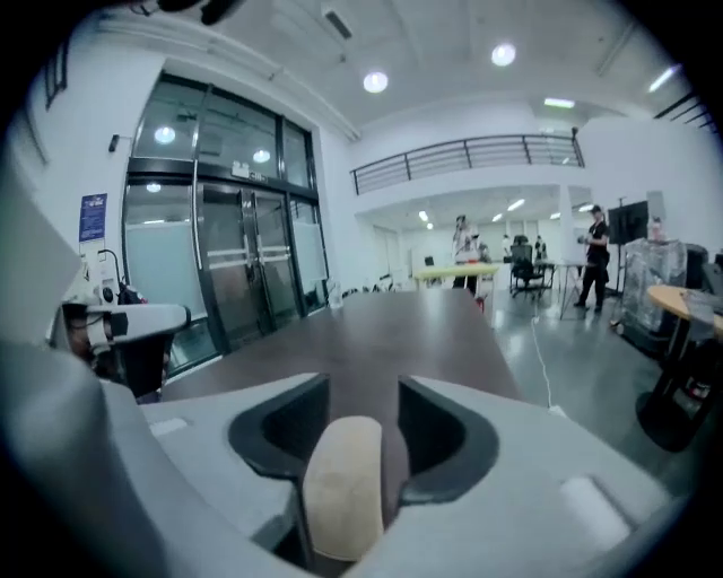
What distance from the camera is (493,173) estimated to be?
2863 mm

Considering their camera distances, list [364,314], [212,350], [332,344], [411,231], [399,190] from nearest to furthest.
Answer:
[332,344], [364,314], [212,350], [399,190], [411,231]

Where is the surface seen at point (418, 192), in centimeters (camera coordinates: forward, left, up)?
(374.5, -135.1, 239.0)

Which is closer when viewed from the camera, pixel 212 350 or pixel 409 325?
pixel 409 325

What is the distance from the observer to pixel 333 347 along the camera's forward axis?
48.8 cm

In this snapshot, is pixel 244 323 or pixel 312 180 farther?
pixel 312 180

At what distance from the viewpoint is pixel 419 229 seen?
25.726ft

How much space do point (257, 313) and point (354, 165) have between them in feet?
15.287

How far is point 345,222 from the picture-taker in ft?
13.306

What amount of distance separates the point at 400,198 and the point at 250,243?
11.596 ft

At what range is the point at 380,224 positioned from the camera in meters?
6.356

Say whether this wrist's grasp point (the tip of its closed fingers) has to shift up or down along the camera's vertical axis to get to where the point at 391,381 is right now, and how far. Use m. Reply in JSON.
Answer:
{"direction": "down", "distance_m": 0.127}

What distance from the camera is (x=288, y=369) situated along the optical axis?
15.19 inches

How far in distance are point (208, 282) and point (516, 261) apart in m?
5.277

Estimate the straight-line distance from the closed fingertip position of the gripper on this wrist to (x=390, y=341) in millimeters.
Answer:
398

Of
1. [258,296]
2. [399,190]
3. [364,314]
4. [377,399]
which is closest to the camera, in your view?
[377,399]

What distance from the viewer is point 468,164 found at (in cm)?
313.6

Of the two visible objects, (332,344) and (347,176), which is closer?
(332,344)

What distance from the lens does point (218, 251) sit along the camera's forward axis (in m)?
1.898

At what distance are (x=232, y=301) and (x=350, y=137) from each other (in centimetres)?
521.9

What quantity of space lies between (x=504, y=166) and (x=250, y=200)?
5.201 meters

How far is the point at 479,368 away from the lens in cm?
29.0

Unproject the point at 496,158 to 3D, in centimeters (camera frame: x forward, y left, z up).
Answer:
(279.4, -312.6, 308.9)

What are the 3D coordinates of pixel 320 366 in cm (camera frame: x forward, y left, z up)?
(39.5, 10.7, -19.0)

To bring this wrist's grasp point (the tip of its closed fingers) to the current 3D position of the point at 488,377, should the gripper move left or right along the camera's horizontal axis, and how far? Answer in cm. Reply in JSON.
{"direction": "right", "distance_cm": 24.2}

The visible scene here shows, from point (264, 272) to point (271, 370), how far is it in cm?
264.3

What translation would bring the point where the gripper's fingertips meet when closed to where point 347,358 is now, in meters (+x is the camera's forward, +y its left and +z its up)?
(0.314, 0.034, -0.124)
